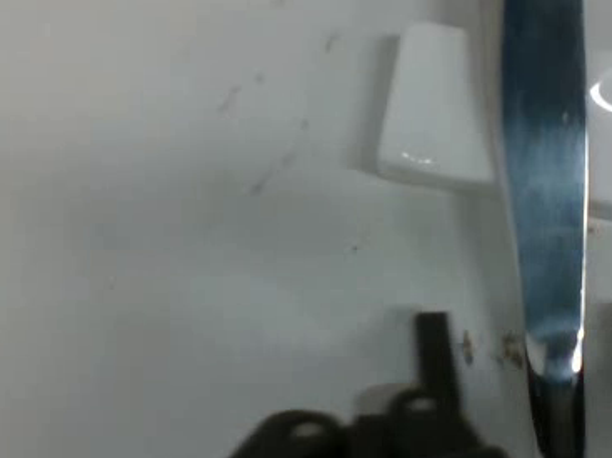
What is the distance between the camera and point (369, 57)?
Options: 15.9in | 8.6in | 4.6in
8.6in
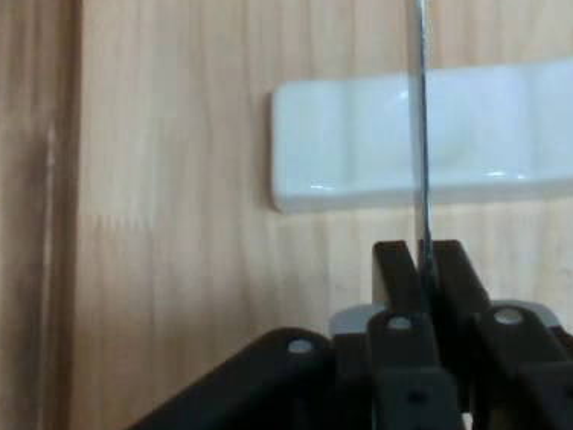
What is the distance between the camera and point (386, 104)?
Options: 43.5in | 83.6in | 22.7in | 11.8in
11.8in
